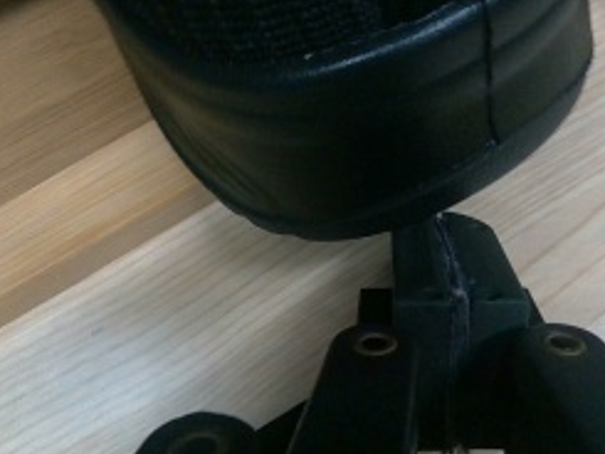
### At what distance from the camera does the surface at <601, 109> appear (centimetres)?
About 11.6 cm from the camera.

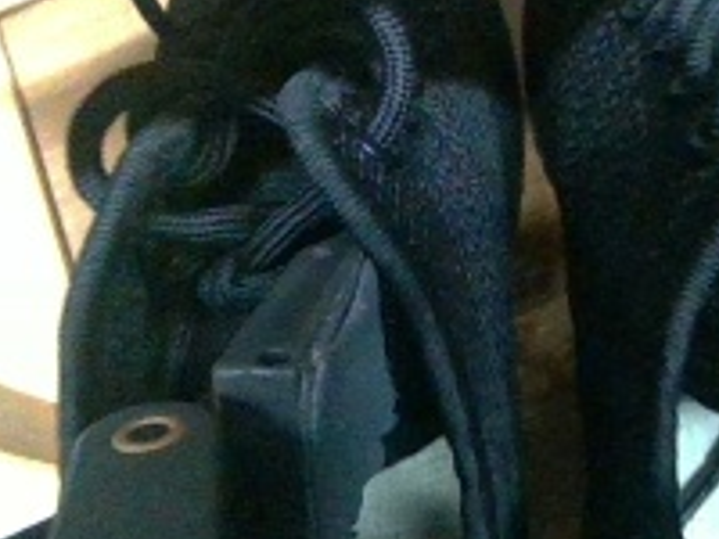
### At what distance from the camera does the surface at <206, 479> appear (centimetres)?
About 6.9 cm from the camera.

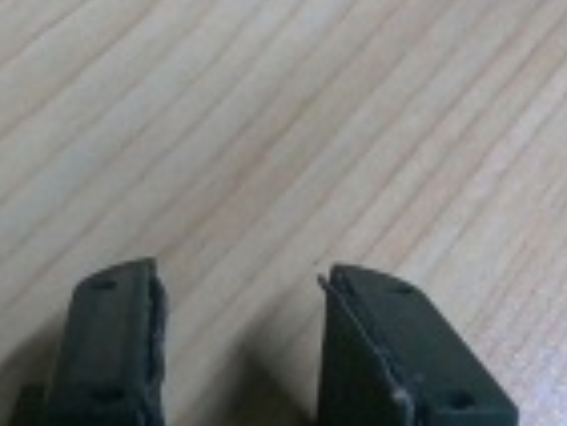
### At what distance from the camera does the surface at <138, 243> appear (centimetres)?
About 11.9 cm from the camera.

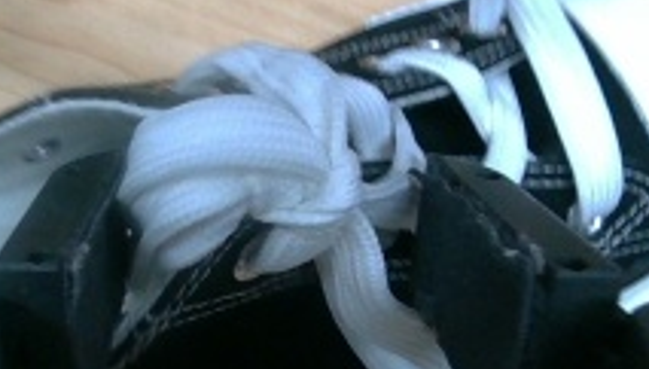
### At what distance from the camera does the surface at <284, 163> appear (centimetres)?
About 8.8 cm from the camera.

